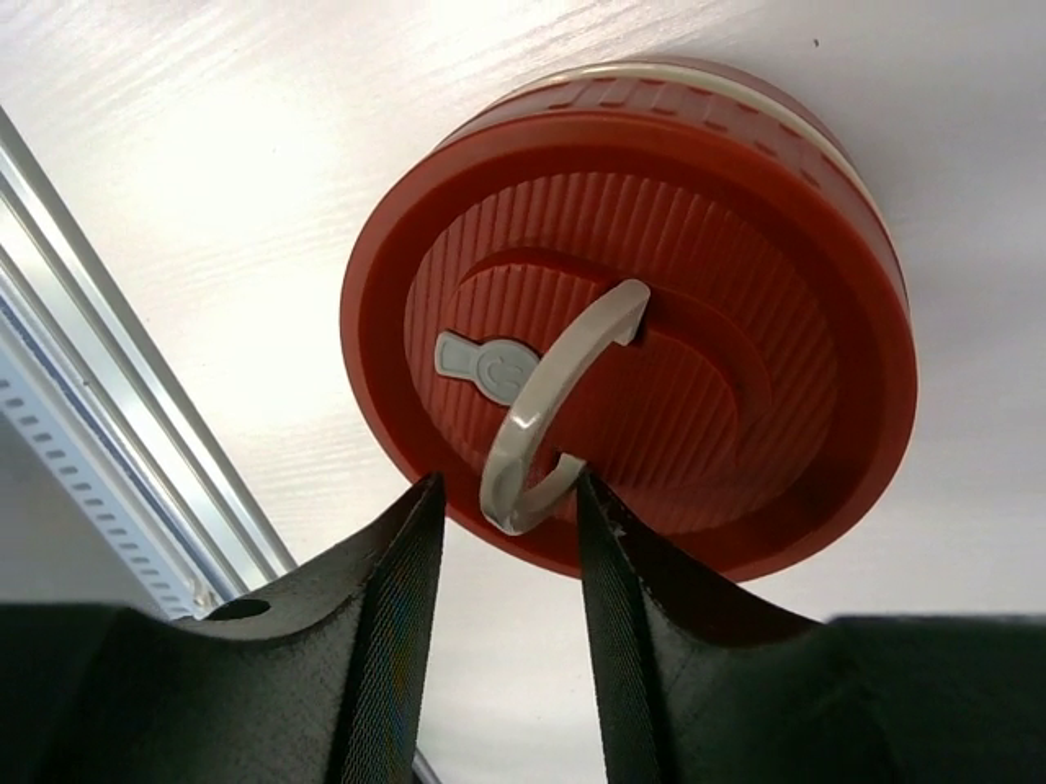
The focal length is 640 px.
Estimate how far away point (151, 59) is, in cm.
19.8
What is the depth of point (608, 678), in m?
0.098
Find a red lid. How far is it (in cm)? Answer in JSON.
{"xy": [749, 425], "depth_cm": 12.5}
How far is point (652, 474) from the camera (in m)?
0.138
